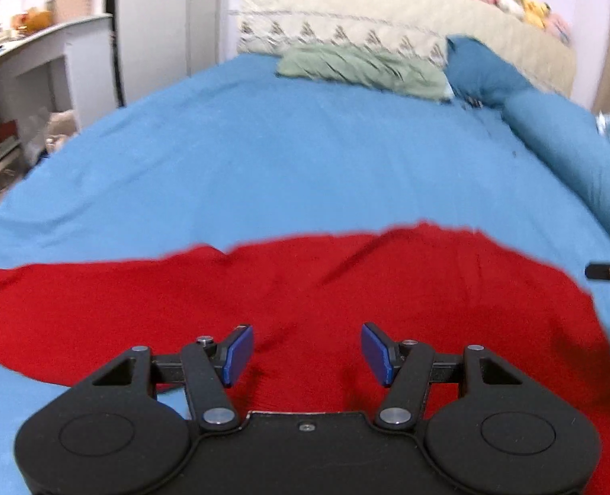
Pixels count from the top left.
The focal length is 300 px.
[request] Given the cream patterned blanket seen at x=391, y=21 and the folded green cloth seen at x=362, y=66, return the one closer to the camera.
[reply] folded green cloth
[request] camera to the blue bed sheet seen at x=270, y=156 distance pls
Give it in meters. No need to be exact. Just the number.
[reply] 0.44
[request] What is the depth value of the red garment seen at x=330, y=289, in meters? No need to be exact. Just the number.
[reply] 0.24
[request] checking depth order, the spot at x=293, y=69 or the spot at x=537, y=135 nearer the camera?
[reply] spot at x=537, y=135
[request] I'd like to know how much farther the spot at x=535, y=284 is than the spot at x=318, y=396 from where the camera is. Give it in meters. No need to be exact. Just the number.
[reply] 0.09
